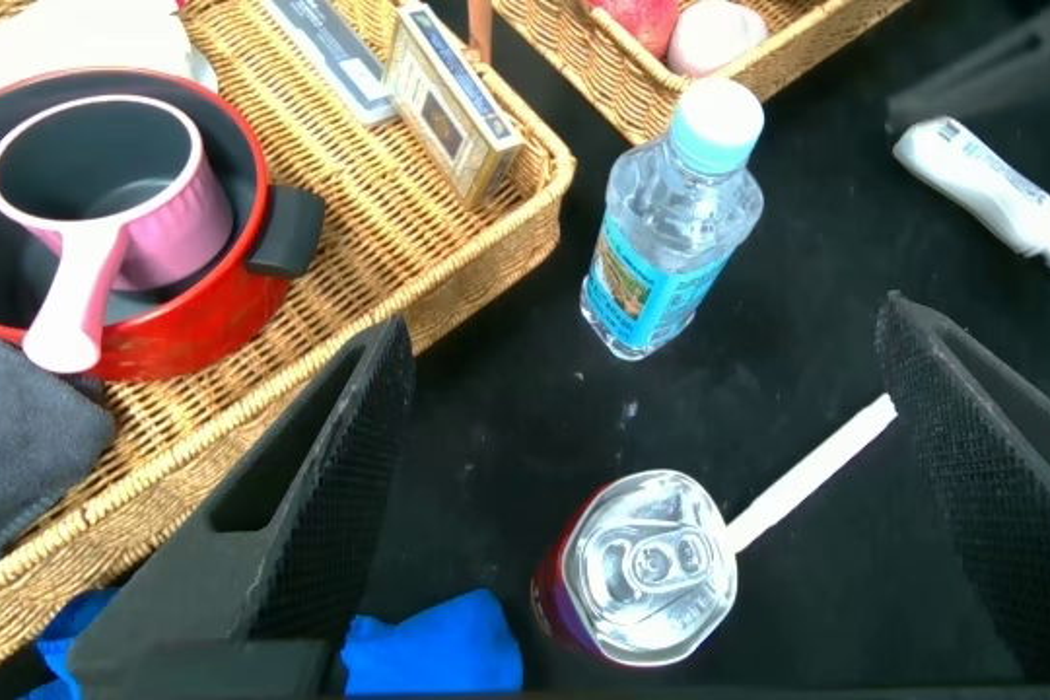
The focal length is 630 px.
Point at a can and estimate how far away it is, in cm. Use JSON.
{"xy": [636, 574], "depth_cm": 18.0}
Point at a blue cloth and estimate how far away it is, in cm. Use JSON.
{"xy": [446, 652], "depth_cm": 25.6}
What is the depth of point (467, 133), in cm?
34.1
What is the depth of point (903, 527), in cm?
35.5
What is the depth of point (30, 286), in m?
0.31
